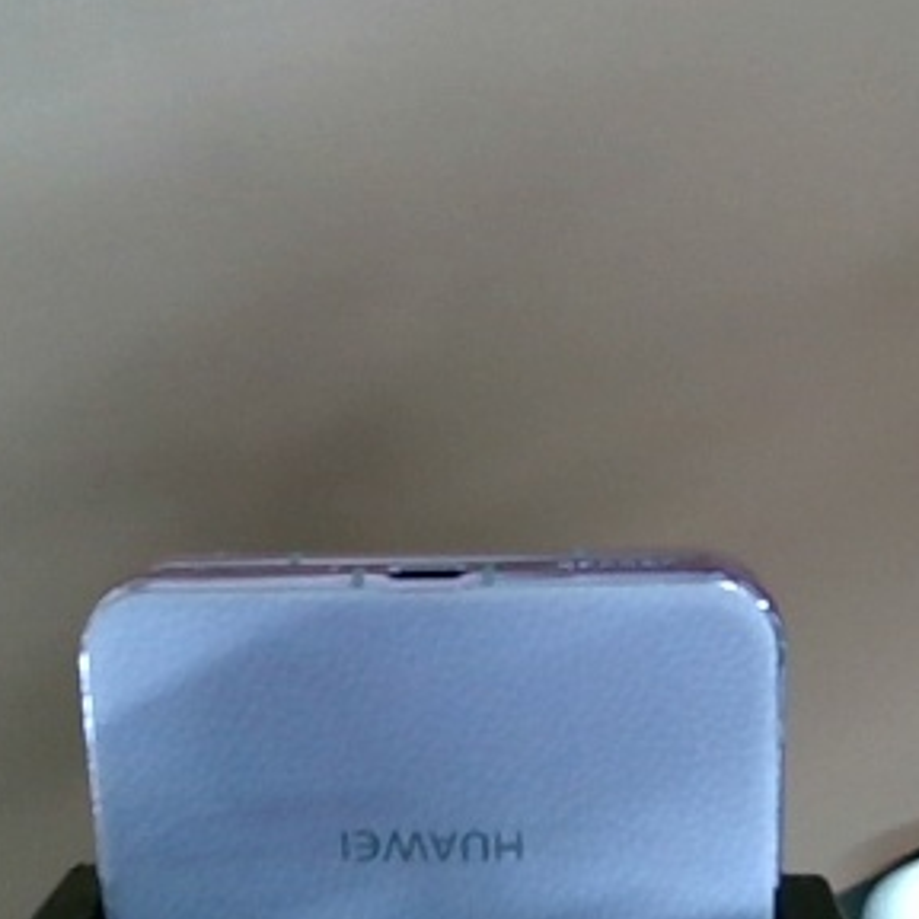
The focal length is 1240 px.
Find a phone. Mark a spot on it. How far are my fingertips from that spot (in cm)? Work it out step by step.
Where the fingertips would meet: at (449, 915), depth ≈ 16.4 cm
Phone: at (435, 815), depth ≈ 12.9 cm
Forward = object depth - fingertip depth = 12.9 - 16.4 = -3.5 cm
Right of the fingertips ≈ 0.1 cm
Down from the fingertips ≈ -2.4 cm
Straight-line distance = √(forward² + right² + down²) = √((-3.5)² + 0.1² + (-2.4)²) = 4.2 cm
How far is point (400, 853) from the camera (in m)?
0.13
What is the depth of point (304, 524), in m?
0.39
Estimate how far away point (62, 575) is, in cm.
37.4
